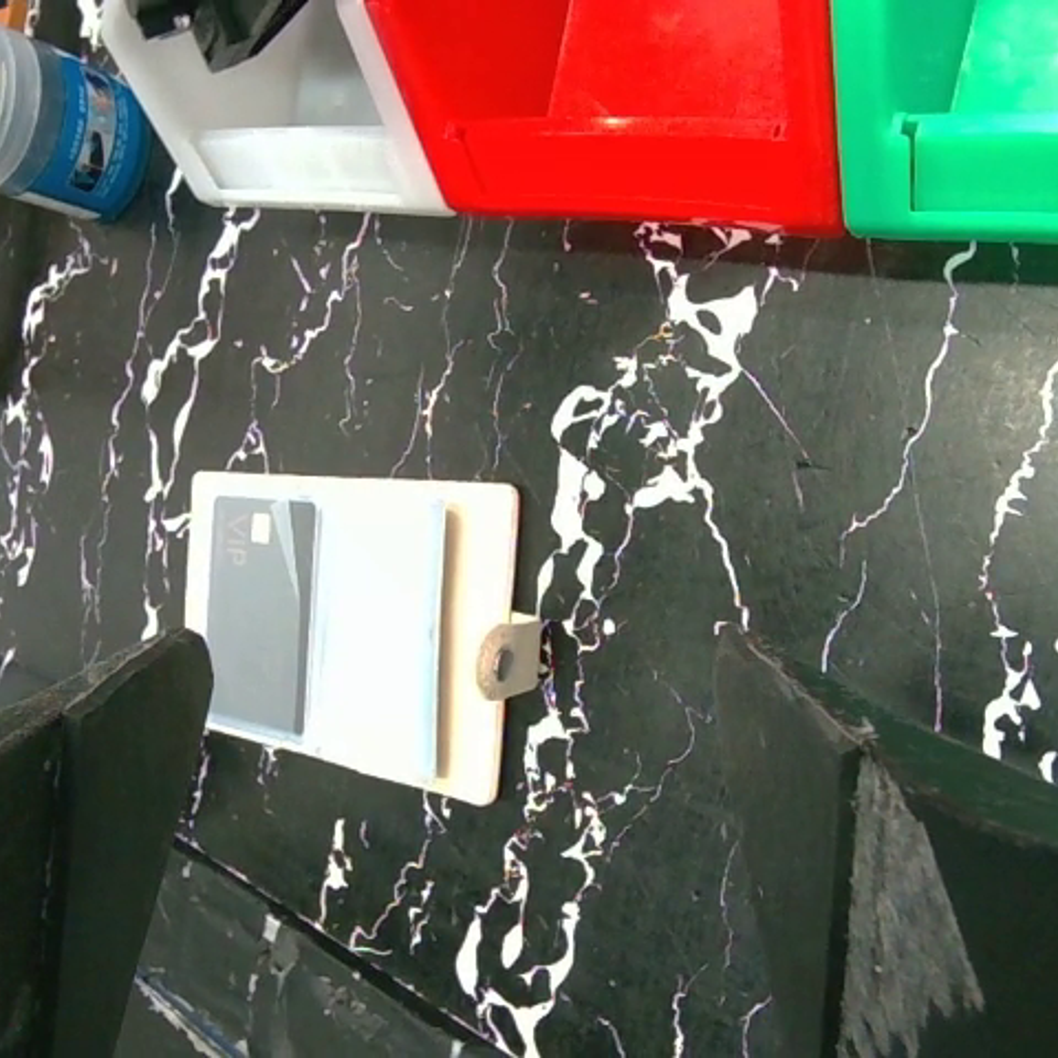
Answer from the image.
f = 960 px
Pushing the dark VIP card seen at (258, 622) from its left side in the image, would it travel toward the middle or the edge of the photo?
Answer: The middle.
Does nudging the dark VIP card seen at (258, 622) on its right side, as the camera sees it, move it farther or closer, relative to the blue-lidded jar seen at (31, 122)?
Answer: Closer.
